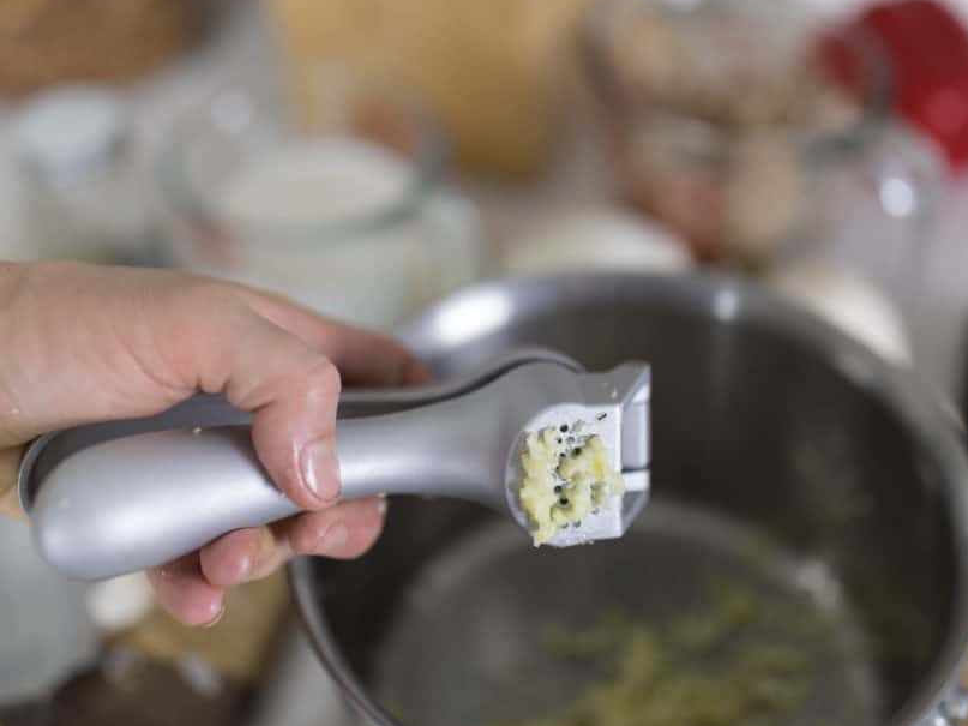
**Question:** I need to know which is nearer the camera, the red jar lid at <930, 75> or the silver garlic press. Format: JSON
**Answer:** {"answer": "silver garlic press"}

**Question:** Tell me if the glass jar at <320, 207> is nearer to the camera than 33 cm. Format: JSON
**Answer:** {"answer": false}

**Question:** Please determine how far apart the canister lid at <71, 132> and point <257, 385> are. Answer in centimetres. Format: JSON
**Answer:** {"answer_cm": 30.6}

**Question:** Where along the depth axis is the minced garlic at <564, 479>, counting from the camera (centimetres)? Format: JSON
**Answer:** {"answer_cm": 53.9}

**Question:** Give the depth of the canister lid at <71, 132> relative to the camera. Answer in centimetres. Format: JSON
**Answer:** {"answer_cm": 78.2}

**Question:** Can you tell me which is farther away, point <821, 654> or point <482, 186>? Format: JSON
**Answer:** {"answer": "point <482, 186>"}

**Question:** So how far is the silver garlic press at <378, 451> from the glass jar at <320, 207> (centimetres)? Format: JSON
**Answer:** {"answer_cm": 25.7}

